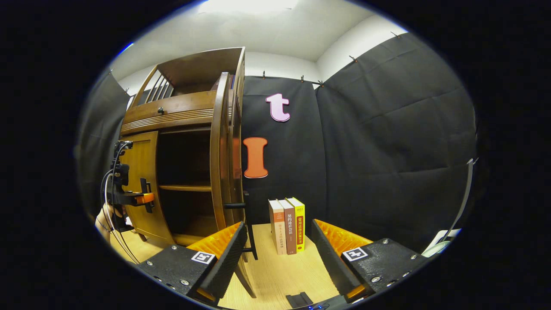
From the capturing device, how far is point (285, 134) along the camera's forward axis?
106.8 cm

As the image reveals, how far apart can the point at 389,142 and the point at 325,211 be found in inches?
31.19

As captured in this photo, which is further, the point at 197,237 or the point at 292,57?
the point at 292,57

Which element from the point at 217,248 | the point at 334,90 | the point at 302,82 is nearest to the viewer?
the point at 217,248

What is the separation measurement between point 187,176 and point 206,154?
8.05 inches

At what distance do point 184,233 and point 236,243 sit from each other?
64.0 centimetres

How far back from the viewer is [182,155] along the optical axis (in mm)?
713

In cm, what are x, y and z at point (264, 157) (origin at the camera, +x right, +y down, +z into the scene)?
(-9.0, -0.6, 101.1)

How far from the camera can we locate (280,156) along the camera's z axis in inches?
40.87

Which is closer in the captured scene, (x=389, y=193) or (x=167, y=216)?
(x=167, y=216)

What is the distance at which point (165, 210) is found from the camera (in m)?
0.384

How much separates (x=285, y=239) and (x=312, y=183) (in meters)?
0.638

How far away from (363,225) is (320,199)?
1.458 feet

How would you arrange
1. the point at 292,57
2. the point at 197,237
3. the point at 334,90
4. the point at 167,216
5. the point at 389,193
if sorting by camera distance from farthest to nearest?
1. the point at 292,57
2. the point at 334,90
3. the point at 389,193
4. the point at 197,237
5. the point at 167,216

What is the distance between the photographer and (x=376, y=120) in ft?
2.122

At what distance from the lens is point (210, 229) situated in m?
0.572

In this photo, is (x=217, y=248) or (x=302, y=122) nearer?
(x=217, y=248)

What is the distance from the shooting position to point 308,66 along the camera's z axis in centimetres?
191.6

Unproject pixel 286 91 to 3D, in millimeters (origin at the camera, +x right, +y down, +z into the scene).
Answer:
(99, -706, 1146)

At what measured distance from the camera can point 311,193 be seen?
104.0cm

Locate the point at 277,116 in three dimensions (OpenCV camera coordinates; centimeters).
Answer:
(0.5, -38.5, 107.4)

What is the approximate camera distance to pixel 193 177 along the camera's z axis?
737mm

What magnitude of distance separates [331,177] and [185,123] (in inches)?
41.30
